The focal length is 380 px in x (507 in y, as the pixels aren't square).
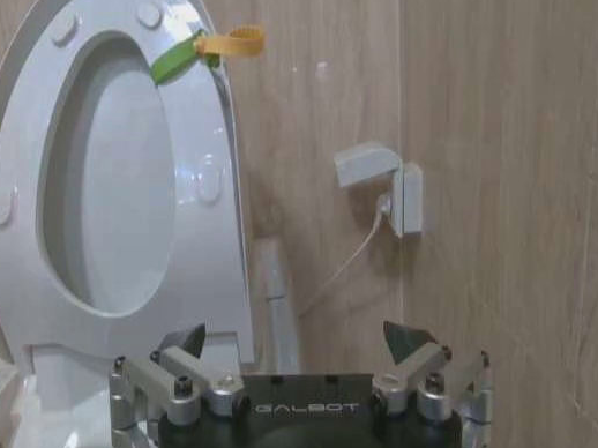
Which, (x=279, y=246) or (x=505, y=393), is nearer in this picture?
(x=505, y=393)

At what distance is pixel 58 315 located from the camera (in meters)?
0.492

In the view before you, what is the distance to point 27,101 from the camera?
0.531 metres

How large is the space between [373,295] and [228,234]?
1.604 ft

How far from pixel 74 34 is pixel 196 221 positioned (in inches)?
11.76

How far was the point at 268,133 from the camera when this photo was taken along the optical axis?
84.5 centimetres

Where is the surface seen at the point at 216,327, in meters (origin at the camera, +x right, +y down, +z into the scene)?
(-0.110, 0.101, 0.485)

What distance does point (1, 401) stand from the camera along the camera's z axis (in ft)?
1.702

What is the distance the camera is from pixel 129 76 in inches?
22.26

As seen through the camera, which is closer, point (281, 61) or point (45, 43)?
point (45, 43)

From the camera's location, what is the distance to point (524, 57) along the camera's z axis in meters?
0.359

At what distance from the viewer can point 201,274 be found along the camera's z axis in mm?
477

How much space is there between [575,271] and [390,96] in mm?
556

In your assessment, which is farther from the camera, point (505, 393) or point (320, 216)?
point (320, 216)

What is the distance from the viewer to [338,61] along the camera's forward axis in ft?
2.650

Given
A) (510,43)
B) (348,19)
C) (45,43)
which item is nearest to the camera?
(510,43)

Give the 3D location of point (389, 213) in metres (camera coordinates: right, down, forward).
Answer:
(0.177, -0.017, 0.743)

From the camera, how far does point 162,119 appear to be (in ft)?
1.839

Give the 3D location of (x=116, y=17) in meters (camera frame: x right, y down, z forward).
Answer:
(-0.273, -0.230, 0.535)

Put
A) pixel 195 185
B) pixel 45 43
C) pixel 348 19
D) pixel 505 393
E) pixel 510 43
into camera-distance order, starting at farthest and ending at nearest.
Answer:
pixel 348 19, pixel 45 43, pixel 195 185, pixel 505 393, pixel 510 43

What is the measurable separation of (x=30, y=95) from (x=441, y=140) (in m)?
0.626

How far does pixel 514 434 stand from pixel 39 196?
64.7cm

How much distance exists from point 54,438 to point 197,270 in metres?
0.273
